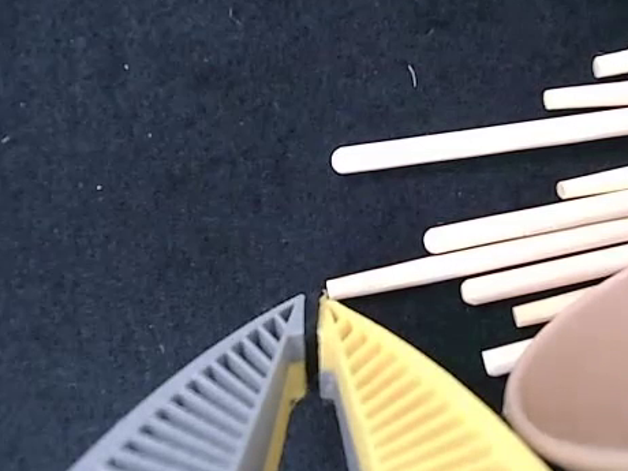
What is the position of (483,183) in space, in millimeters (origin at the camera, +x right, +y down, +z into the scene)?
(37, -11, 132)

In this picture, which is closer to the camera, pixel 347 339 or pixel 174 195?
pixel 347 339

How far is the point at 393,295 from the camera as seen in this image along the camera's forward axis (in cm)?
13.2

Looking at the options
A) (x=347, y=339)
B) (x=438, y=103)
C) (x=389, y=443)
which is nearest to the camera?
(x=389, y=443)

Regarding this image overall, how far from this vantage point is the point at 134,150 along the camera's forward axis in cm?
14.0

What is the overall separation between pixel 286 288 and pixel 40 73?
0.244 feet

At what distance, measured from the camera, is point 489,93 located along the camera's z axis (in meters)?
0.133

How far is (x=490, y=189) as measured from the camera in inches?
5.18

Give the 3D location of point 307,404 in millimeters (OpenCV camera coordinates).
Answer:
(-1, 35, 132)

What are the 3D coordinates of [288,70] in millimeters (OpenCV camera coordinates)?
(-6, -37, 138)

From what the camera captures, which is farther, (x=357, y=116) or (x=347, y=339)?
(x=357, y=116)

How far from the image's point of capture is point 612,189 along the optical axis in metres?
0.126

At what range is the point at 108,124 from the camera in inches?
5.55

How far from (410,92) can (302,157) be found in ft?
0.091

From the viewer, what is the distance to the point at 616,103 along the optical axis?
0.416ft

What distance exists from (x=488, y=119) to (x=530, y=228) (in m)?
0.026

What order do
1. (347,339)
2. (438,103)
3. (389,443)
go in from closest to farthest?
(389,443), (347,339), (438,103)

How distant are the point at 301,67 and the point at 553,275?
70 millimetres

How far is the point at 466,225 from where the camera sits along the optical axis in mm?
128

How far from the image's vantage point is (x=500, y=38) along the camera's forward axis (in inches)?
5.27

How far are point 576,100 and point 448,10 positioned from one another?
0.112 feet

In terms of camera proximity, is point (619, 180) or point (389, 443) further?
point (619, 180)
